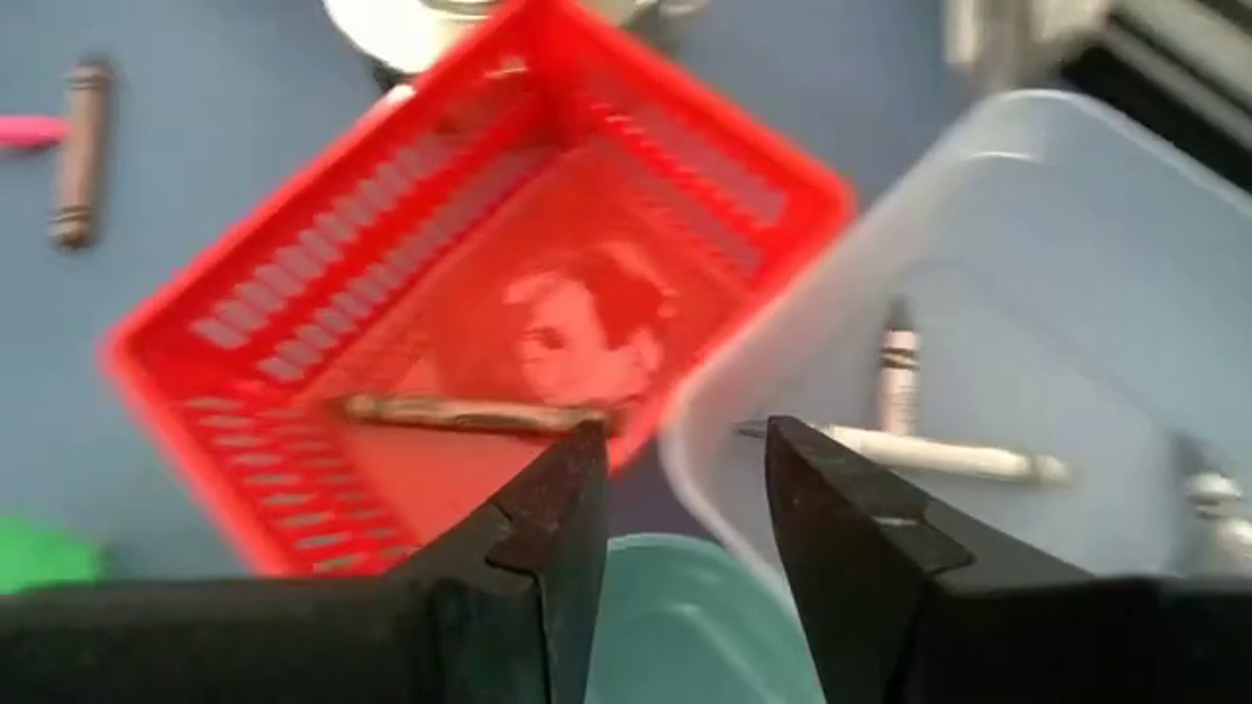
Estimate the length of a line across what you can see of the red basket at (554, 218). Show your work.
Physical size ≈ 15.2 cm
Opposite edges: (219, 524), (719, 100)
Size in pixels = √((719 - 219)² + (524 - 100)²) = 656 px
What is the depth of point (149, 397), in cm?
14.6
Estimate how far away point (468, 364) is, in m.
0.20
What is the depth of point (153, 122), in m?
0.25
